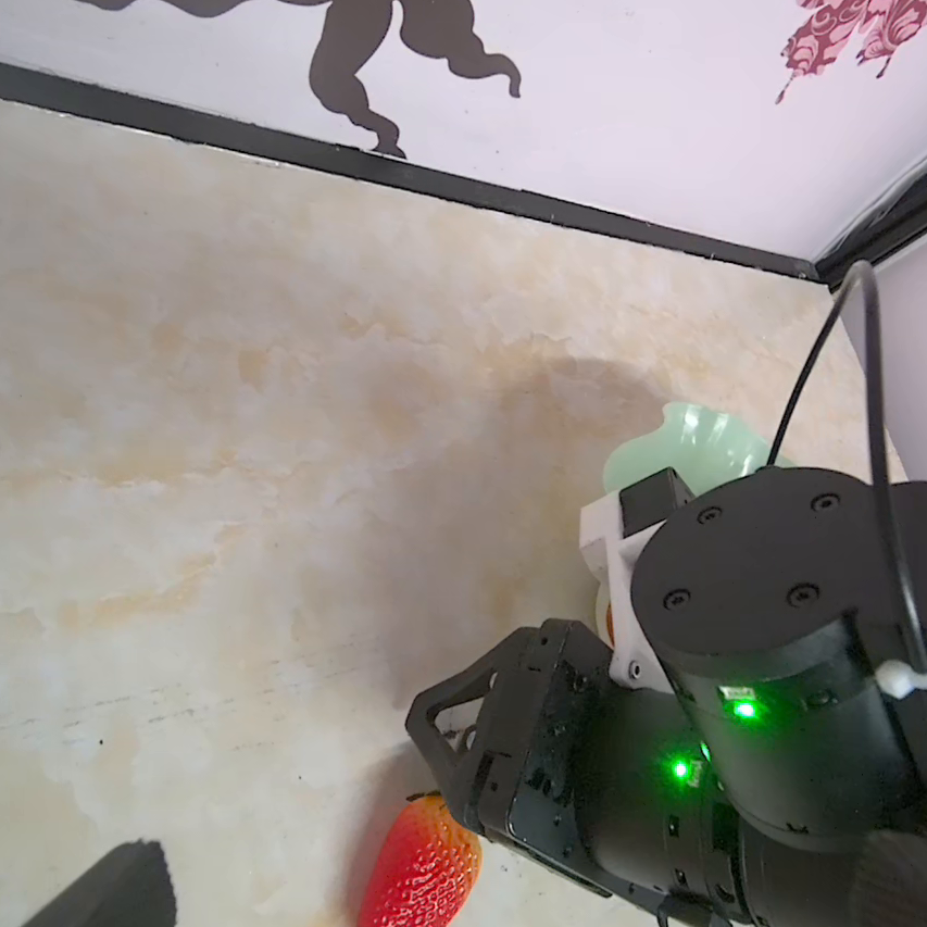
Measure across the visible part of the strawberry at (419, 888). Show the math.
Actual size ≈ 3.7 cm
Opposite edges: (375, 867), (461, 908)
Size in pixels = sqrt((461 - 375)^2 + (908 - 867)^2) = 95 px
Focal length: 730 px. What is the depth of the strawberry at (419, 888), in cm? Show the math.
Depth = focal length * actual size / size in pixels = 730 * 3.7 / 95 = 28.4 cm
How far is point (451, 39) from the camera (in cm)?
42.6
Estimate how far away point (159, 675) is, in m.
0.273
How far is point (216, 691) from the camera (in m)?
0.283
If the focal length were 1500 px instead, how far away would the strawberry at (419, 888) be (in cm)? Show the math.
Depth = focal length * actual size / size in pixels = 1500 * 3.7 / 95 = 58.4 cm
